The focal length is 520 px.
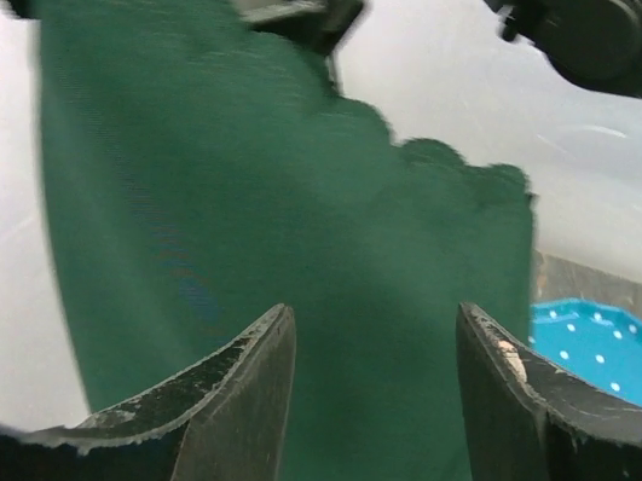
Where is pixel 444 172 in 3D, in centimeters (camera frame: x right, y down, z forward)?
(4.6, -2.5, 19.0)

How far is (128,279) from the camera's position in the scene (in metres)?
0.196

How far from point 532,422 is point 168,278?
0.142m

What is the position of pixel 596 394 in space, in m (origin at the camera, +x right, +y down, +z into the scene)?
(0.045, 0.025, 0.079)

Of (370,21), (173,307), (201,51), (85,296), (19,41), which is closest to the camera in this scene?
(201,51)

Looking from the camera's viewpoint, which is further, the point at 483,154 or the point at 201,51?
the point at 483,154

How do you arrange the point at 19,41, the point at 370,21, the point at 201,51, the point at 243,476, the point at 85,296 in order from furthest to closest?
1. the point at 370,21
2. the point at 19,41
3. the point at 85,296
4. the point at 201,51
5. the point at 243,476

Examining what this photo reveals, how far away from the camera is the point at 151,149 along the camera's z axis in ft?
0.544

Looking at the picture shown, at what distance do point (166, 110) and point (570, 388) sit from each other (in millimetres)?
133

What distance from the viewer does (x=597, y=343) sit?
525 mm

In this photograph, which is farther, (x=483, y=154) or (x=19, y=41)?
(x=483, y=154)

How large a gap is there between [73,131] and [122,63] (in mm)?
28

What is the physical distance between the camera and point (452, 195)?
0.627 feet

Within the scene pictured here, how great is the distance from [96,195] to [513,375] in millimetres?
147

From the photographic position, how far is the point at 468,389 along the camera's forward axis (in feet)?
0.401

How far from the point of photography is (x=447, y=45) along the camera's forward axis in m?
0.585

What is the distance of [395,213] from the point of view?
181 millimetres

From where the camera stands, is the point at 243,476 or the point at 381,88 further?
the point at 381,88

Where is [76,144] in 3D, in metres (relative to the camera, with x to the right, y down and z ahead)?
(-0.075, -0.030, 0.172)

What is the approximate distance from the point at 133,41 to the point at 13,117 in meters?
0.340

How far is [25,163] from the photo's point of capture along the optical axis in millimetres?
457

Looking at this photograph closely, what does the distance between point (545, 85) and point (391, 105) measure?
0.210m

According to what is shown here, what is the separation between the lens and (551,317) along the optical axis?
0.557 m
